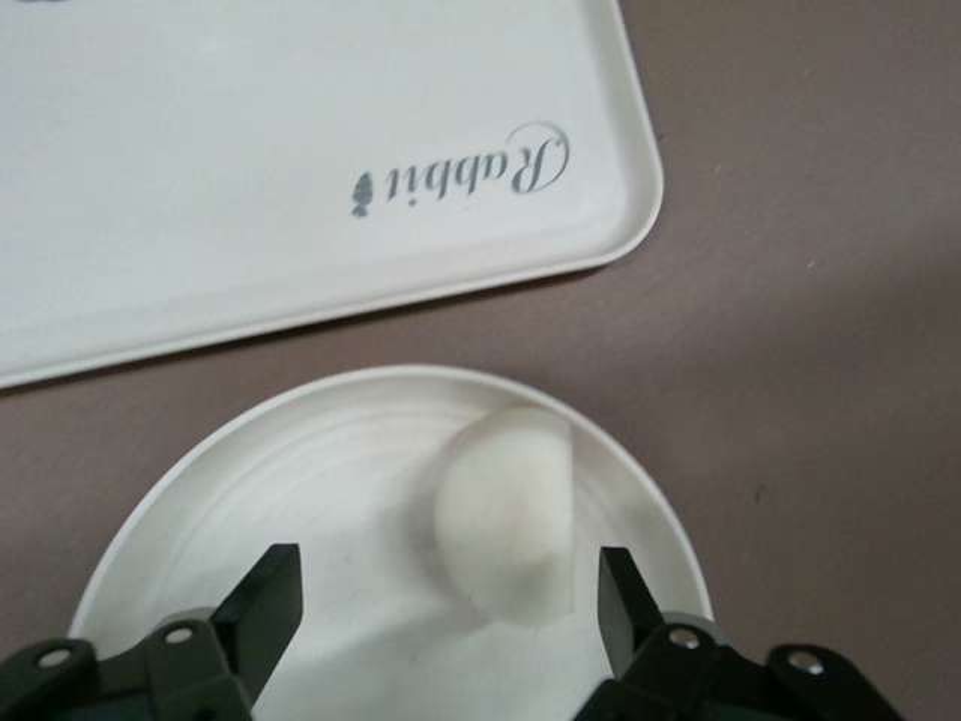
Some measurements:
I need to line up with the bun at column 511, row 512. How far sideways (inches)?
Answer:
Maybe 0.7 inches to the right.
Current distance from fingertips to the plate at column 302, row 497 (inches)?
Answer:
Looks like 2.4 inches.
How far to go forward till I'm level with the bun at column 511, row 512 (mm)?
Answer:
Around 15 millimetres forward.
